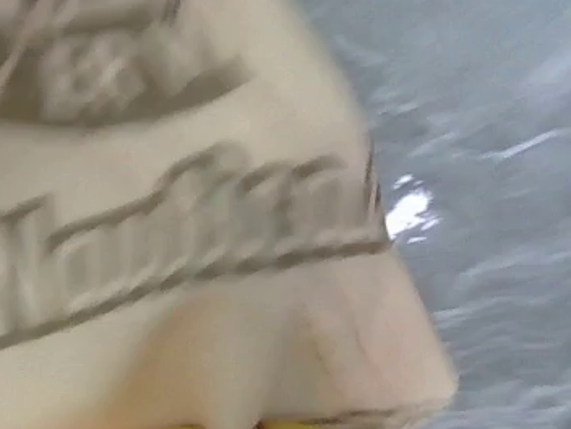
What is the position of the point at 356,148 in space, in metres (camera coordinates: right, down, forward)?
(0.011, -0.010, 0.100)

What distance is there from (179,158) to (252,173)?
1.1 cm

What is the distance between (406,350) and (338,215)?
0.03 metres

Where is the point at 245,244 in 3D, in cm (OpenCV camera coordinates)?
(-0.6, 0.4, 9.4)

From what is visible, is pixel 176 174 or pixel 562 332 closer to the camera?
pixel 176 174

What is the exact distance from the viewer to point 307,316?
0.318ft

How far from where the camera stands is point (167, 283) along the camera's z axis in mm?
92

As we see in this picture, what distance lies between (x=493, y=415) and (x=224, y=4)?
0.09m

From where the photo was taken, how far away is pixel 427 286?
11.0 centimetres

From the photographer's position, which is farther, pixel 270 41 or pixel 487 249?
pixel 487 249

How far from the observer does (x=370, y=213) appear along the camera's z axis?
0.10m

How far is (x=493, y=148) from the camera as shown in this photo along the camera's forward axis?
10.7 centimetres

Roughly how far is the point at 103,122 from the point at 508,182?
0.219ft

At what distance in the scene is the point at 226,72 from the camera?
0.295ft

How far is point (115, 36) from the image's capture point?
86 millimetres

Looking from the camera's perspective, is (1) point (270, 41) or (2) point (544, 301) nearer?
(1) point (270, 41)

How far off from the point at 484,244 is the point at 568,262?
0.02 metres

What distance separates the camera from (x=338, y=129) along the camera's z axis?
9.8 centimetres

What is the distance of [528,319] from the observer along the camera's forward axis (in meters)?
0.12

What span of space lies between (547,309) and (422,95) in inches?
1.83

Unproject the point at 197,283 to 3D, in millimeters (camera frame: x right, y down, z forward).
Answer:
(-13, 10, 93)
